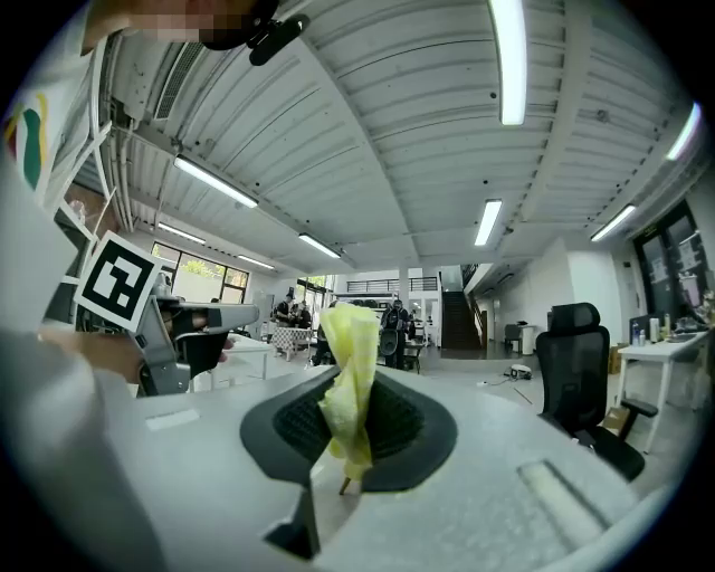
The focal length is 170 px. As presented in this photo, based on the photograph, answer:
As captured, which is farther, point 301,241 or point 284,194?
point 301,241

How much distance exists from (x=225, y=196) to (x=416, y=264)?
440.6 centimetres

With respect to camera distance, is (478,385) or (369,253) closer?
(478,385)

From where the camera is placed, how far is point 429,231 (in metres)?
2.91

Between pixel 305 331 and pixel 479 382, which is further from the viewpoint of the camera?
pixel 305 331

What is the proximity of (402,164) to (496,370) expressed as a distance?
171.02 inches

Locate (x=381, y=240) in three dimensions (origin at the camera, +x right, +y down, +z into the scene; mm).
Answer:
(591, -894, 3568)

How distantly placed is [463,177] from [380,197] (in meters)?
1.15

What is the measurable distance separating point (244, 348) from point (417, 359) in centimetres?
337.1

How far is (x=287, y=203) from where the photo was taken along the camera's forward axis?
2.51 meters

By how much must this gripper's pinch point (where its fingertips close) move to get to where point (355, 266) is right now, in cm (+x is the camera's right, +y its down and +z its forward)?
(4.9, -50.6, 483.2)

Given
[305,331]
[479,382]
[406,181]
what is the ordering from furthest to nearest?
[305,331], [479,382], [406,181]

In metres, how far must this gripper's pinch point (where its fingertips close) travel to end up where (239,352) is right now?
1.51

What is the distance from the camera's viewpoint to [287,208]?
2.62 metres

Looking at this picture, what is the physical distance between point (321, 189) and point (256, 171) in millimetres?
929

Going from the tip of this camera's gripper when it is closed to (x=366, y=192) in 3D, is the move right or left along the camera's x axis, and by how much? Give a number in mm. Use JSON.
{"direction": "right", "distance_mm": 187}

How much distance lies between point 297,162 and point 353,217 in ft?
4.36

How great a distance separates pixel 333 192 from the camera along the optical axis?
2.26 m

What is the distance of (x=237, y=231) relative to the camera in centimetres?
326.5

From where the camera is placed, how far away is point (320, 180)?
2034 mm

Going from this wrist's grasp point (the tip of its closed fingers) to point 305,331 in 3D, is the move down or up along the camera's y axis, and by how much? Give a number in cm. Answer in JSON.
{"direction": "down", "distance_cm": 121.0}

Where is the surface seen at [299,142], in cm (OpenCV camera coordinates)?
(-58.9, -151.3, 146.7)

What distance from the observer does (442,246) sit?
3.54 meters

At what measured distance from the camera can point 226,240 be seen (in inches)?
137.77

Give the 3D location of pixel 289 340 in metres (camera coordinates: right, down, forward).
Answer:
(-1.499, 1.363, 3.652)

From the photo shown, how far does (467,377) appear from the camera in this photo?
2.76 m

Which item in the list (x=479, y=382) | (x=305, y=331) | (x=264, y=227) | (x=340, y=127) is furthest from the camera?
(x=305, y=331)
